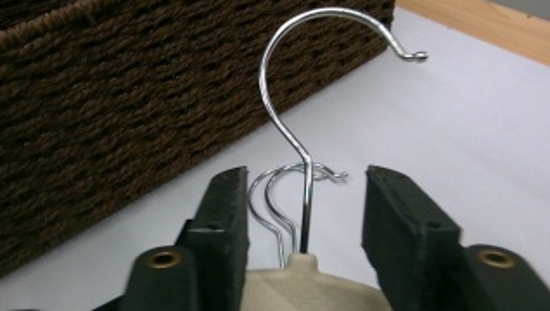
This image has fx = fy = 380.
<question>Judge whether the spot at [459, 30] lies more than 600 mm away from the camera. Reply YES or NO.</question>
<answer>NO</answer>
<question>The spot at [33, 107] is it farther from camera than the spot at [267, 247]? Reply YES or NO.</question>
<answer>NO</answer>
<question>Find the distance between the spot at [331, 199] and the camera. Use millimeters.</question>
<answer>230 mm</answer>
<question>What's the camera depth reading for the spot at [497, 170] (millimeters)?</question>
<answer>230 mm</answer>
